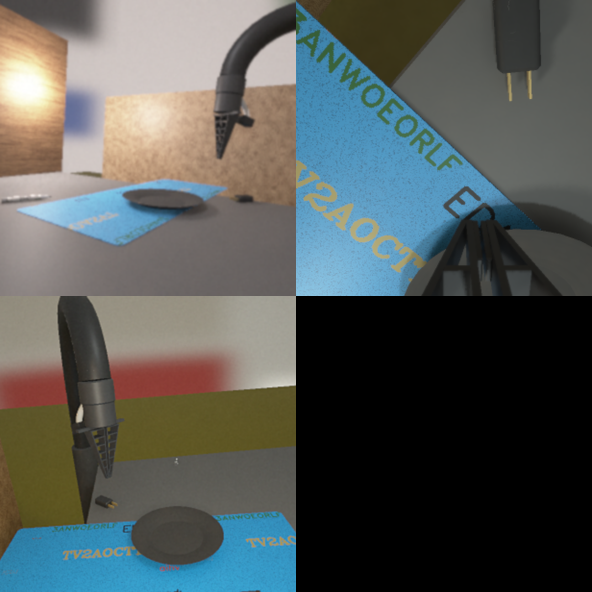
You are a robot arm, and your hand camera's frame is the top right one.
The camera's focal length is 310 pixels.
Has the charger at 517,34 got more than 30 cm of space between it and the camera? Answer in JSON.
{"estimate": false}
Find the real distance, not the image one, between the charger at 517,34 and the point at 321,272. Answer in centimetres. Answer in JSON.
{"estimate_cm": 24.7}
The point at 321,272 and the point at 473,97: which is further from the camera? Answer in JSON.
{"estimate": "point at 321,272"}
